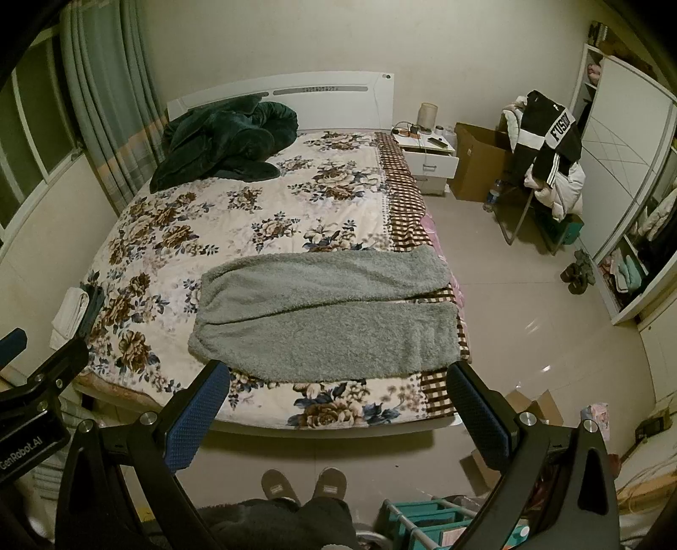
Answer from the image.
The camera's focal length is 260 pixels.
Query: Quick one: depth of the point at (424,151) (metres)?
Result: 1.69 meters.
Query: Guess how far the nightstand seen at (427,152) is from the lens. Answer in metres.
Result: The camera is 1.69 meters from the nightstand seen at (427,152).
Query: Where along the depth axis is the clothes-laden chair seen at (546,157), counting from the camera (metres)?
Result: The clothes-laden chair seen at (546,157) sits about 1.18 meters away.
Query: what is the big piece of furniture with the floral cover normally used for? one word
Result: Sleeping
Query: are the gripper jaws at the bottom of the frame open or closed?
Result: Wide open
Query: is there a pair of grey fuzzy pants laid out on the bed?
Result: Yes, grey fuzzy pants are spread flat across the bed.
